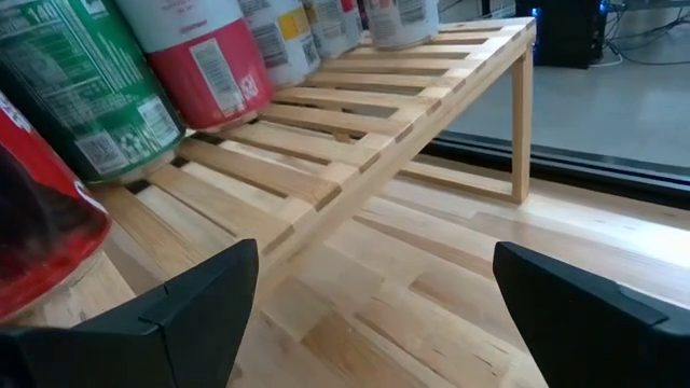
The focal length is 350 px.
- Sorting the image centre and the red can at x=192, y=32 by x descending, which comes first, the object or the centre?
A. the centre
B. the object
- A.
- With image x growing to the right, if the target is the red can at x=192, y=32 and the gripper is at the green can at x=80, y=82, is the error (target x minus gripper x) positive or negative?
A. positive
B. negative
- A.
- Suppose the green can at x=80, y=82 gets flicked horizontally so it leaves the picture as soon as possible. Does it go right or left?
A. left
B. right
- A.
